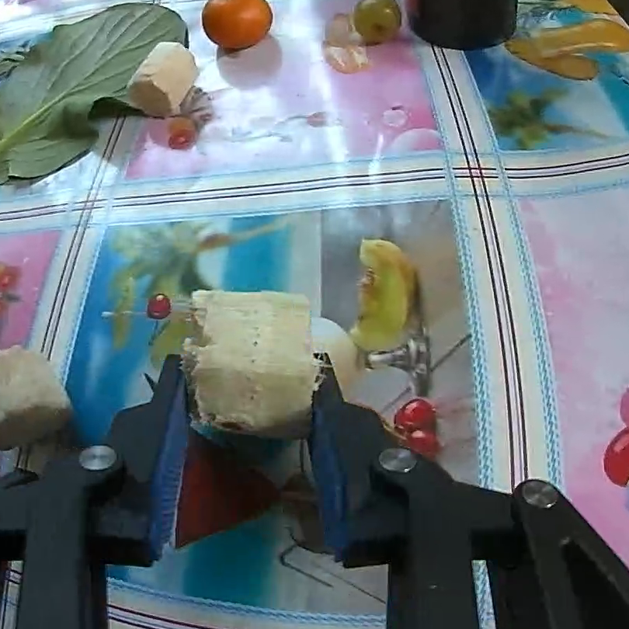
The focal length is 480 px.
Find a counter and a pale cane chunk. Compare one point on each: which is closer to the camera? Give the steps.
Counter: at (599, 175), depth: about 12.7 cm
Pale cane chunk: at (254, 361), depth: about 9.6 cm
Depths: 9.6 < 12.7
Closer to the camera: pale cane chunk
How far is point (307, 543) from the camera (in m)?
0.101
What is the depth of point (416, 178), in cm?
15.0
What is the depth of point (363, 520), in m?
0.065
